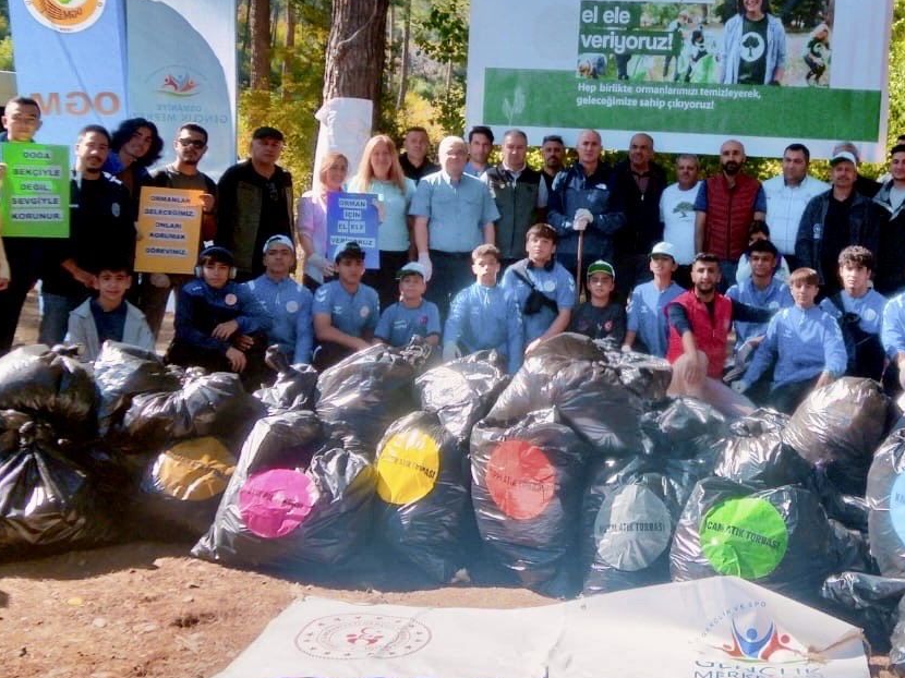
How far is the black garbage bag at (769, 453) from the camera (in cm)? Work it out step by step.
Endpoints: (709, 473), (814, 472)
Physical span ≈ 37.8 cm
Span in the image = sqrt((814 - 709)^2 + (473 - 472)^2) = 105 px
Focal length ≈ 1130 px
Depth = focal length * physical span / span in the image = 1130 * 37.8 / 105 = 406.8 cm
